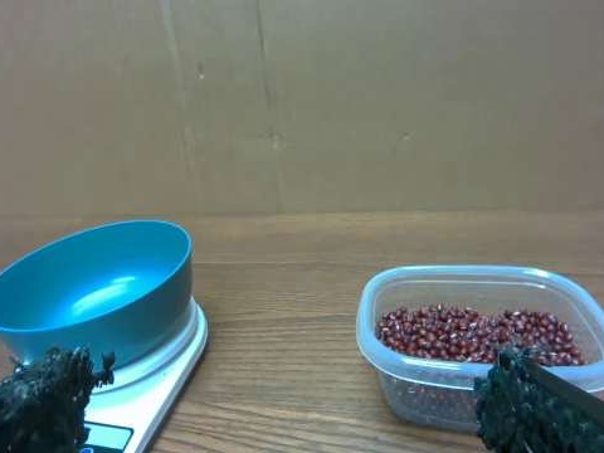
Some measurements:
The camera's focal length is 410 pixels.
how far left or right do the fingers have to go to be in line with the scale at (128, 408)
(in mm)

Best guess: 123 mm left.

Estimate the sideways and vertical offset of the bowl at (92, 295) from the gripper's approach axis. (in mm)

You'd move 202 mm left and 162 mm down.

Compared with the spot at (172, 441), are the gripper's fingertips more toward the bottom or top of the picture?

The gripper's fingertips are nearer the top of the picture than the spot at (172, 441).

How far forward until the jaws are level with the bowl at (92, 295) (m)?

Approximately 0.267 m.

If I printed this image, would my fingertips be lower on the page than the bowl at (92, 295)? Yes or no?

Yes.

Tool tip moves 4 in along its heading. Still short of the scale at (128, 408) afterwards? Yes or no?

yes

